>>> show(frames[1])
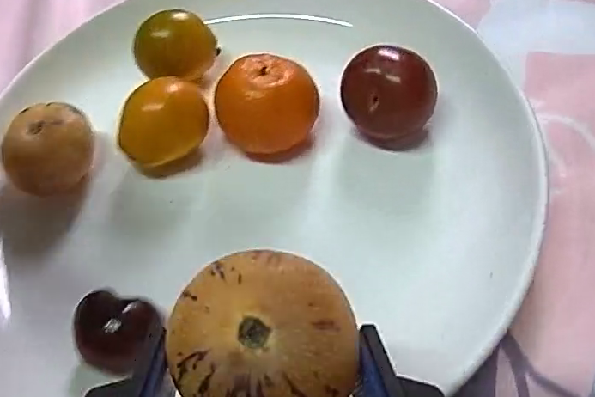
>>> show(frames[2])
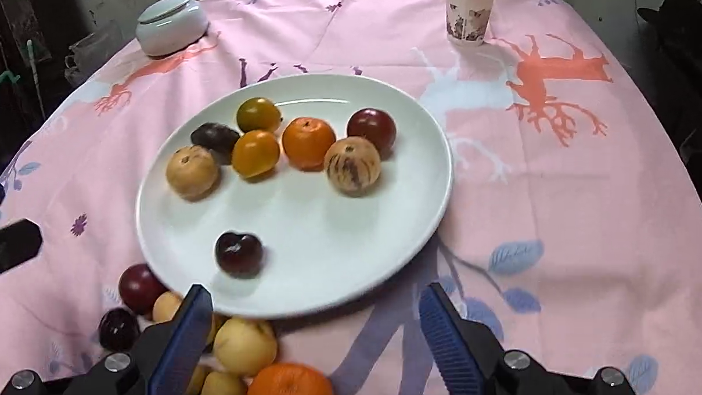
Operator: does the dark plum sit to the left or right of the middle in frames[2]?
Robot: Left
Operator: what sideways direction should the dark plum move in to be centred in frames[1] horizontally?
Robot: Left
